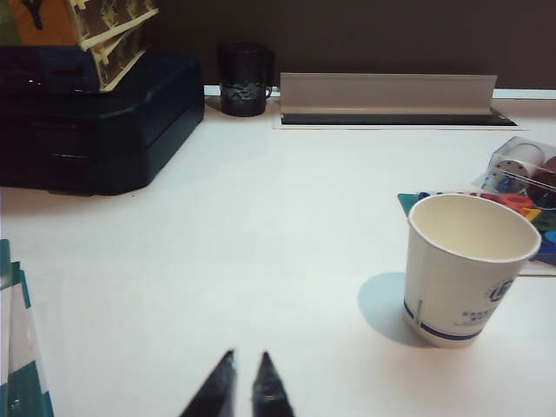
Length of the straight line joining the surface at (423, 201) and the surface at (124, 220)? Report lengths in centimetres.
27.9 centimetres
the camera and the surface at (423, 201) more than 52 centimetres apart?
no
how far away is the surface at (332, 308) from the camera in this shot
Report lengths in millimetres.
297 millimetres
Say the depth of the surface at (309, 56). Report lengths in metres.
0.671 metres
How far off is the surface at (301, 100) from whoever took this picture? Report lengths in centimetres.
68.0 centimetres
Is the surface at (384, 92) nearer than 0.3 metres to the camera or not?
no
